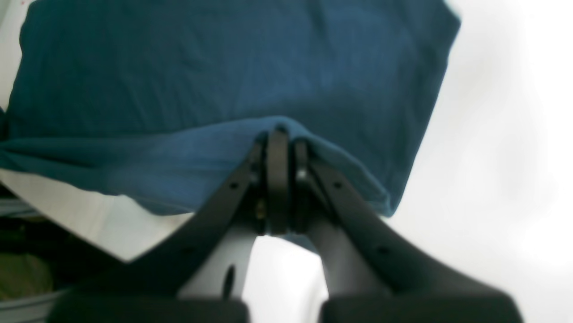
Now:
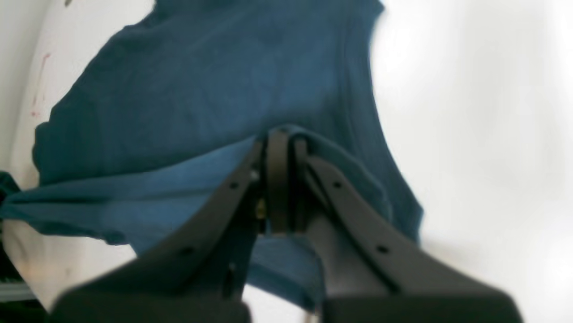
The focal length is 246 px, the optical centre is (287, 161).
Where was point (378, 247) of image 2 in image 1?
on the gripper
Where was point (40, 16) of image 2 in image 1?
out of view
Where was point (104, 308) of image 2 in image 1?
on the gripper
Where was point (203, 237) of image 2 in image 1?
on the gripper
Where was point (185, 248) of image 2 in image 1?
on the gripper
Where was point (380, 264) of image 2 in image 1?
on the gripper
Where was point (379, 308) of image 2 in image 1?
on the gripper
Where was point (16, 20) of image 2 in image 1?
out of view
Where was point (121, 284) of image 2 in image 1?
on the gripper
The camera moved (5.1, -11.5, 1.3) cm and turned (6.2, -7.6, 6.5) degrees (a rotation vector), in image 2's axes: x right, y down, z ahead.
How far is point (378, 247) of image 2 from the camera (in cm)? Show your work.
Match in image 1: it moves with the camera, so can't triangulate
Depth by eye: about 5.8 cm
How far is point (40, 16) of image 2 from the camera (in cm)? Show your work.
Match in image 1: out of view, so can't triangulate
Depth by eye: about 61.3 cm
